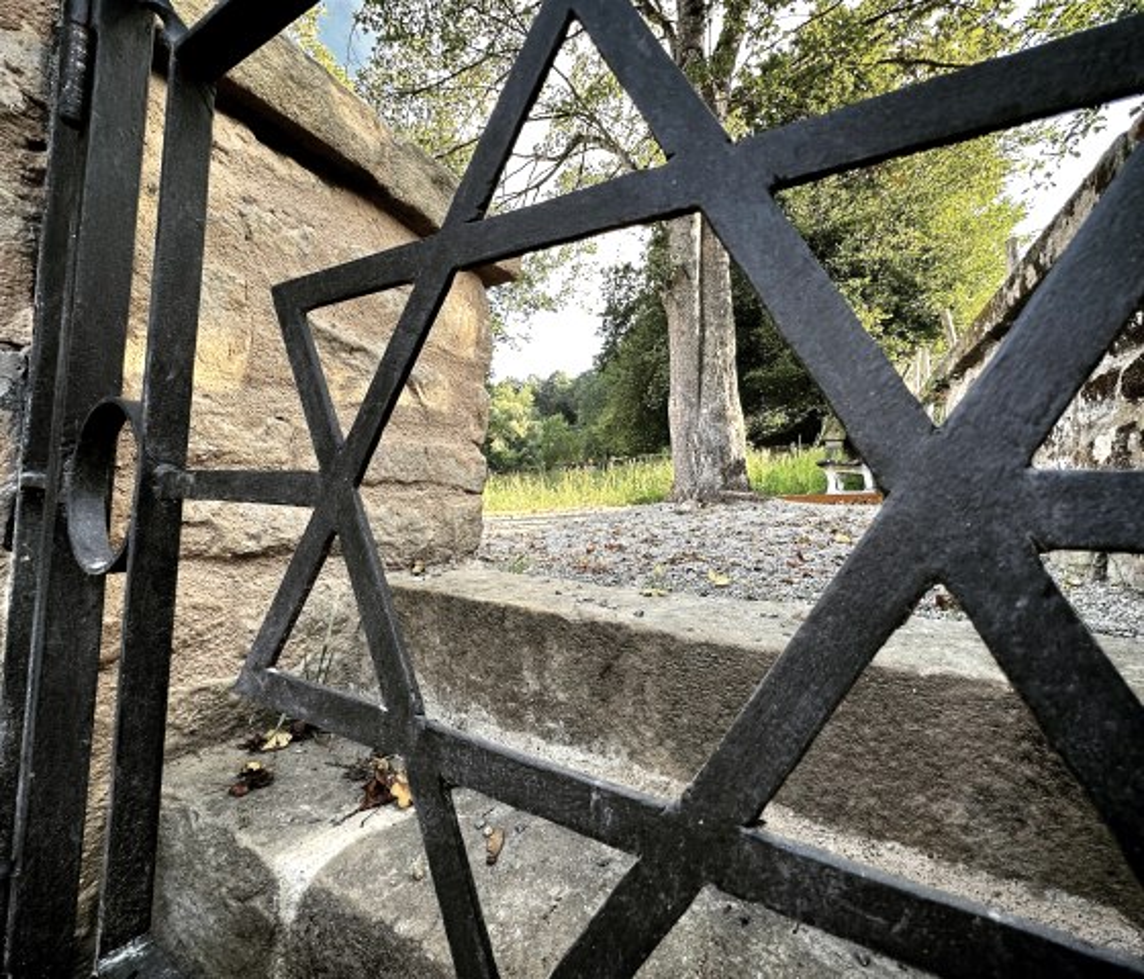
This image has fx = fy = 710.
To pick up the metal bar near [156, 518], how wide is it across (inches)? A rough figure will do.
1 inch
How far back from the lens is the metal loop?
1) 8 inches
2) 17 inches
2
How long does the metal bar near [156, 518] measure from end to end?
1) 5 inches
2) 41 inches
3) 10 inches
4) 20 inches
4
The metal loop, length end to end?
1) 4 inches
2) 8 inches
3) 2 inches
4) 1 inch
1
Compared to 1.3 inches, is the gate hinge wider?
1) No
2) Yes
1
